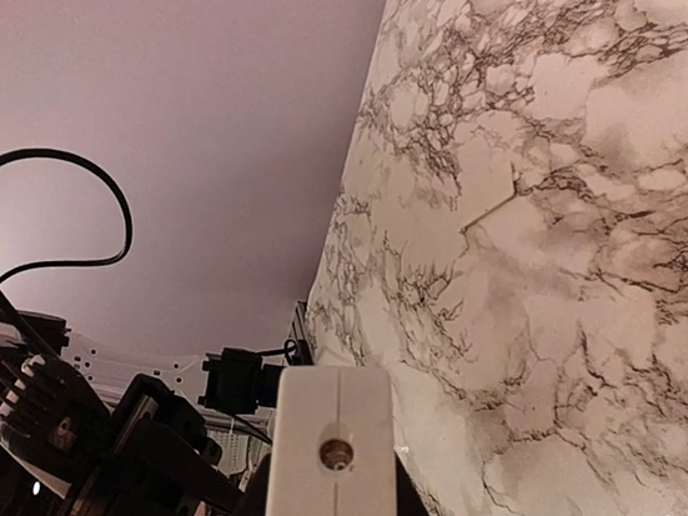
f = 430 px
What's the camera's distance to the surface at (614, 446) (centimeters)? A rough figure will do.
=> 13 centimeters
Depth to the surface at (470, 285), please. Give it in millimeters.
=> 264 millimeters
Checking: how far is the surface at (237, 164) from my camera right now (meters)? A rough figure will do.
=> 0.68 meters
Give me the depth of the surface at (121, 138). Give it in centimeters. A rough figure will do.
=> 62 centimeters
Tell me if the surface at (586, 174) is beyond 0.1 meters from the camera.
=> yep
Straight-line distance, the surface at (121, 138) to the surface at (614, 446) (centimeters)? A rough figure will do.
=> 73 centimeters
